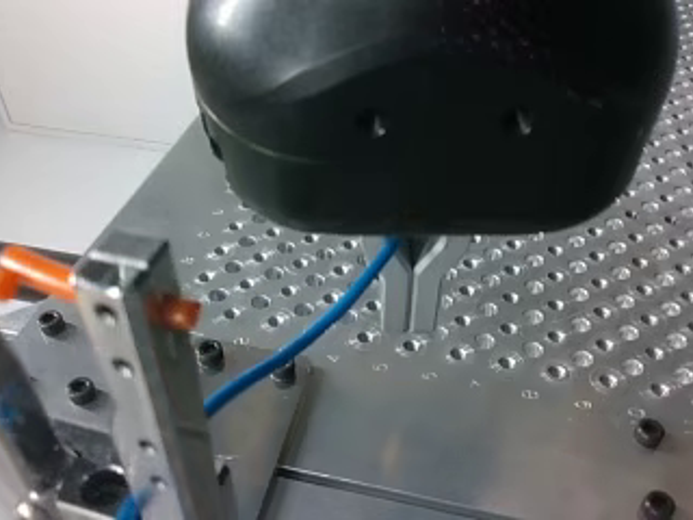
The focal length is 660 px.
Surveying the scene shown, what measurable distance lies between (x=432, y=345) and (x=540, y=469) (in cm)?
6.8

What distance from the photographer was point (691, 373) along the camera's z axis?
0.268m

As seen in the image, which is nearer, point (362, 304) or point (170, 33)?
point (362, 304)

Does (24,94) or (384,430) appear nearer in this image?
(384,430)

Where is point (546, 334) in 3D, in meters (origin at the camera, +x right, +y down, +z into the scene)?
(0.087, 0.032, 0.284)

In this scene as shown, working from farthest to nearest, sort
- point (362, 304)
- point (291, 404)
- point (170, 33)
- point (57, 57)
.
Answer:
point (57, 57), point (170, 33), point (362, 304), point (291, 404)

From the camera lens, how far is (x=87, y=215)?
1461mm

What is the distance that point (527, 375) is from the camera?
0.872 ft

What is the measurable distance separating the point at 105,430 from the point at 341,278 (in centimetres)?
12.1

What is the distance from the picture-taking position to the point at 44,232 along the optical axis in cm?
142.0

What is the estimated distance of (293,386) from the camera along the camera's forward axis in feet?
0.840

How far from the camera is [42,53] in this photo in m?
1.559

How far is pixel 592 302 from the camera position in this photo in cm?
29.9

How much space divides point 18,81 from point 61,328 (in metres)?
1.575

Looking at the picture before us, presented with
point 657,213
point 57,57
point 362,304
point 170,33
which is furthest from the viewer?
point 57,57

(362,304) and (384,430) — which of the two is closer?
(384,430)

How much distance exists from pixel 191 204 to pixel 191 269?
0.172 feet

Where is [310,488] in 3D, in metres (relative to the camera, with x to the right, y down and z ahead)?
(-0.012, 0.079, 0.226)

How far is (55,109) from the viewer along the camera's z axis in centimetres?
165.8

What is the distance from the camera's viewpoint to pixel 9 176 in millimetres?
1573

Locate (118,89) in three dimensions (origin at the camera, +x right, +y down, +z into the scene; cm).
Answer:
(-53.7, -39.9, 157.7)

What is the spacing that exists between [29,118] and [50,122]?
0.058 m

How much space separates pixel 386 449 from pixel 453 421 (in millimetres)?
29
